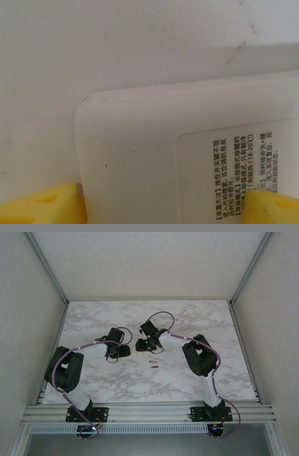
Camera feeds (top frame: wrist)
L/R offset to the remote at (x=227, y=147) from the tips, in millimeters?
17 mm to the right.
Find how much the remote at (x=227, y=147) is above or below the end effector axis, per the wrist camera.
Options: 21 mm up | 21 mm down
21 mm up
